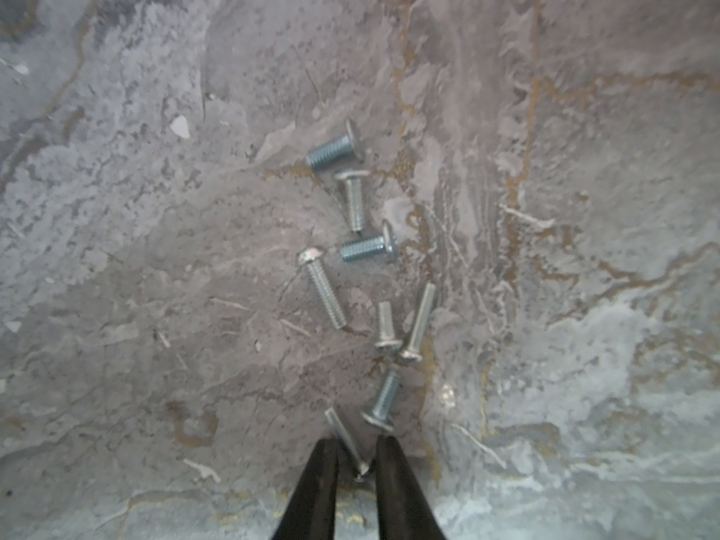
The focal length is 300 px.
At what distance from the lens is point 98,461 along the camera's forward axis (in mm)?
90

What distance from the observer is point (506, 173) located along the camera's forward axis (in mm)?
85

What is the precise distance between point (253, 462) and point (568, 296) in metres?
0.10

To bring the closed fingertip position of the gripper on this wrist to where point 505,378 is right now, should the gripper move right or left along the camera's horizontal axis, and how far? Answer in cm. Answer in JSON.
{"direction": "right", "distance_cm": 4.4}

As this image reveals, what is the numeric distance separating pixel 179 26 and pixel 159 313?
0.07m

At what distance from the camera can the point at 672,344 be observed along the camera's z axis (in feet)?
0.30

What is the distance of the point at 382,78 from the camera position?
0.270 feet

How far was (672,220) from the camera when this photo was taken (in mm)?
87

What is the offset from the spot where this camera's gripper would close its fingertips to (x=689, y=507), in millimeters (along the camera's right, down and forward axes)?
(106, 18, 1)

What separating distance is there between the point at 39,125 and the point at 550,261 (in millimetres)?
146

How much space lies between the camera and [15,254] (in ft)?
0.28

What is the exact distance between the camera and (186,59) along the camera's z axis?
81 mm

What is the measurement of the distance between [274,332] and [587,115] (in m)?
0.10

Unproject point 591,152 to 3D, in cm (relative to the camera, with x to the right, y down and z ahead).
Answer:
(6.4, -3.0, 8.5)

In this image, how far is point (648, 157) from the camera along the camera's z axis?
8.5 cm

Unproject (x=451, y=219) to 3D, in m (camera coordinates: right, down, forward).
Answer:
(0.026, -0.013, 0.086)

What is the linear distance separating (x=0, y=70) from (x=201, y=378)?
0.09 meters

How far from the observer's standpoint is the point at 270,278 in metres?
0.09

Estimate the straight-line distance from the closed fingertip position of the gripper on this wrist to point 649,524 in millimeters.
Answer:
96

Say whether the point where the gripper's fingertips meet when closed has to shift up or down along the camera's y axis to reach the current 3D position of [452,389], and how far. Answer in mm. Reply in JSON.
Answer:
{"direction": "up", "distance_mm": 19}

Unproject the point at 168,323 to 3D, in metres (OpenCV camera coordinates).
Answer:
(-0.056, 0.015, 0.087)

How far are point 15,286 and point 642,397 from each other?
18.7cm
